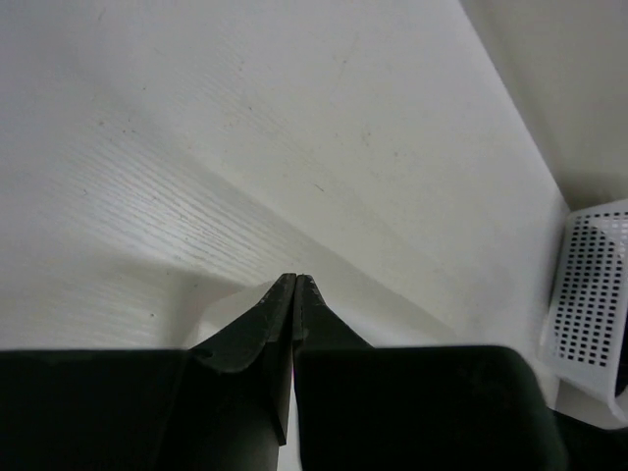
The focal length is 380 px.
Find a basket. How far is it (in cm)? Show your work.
Position in the image: (583, 333)
Endpoints: (583, 210), (583, 390)
Size in the image = 390 − 210 = 180 px
Real size ≈ 29.8 cm
Depth = focal length × real size / size in the image = 380 × 29.8 / 180 = 62.9 cm
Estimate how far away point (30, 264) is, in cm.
17.1
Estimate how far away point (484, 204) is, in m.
0.459
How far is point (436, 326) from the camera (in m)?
0.403
